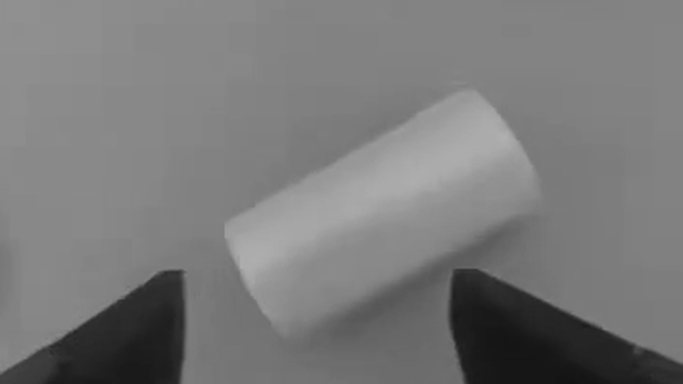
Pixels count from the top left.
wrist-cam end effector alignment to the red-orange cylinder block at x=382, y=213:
Right by 1.5 centimetres and up by 0.6 centimetres.
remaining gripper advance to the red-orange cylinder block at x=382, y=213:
2.2 centimetres.
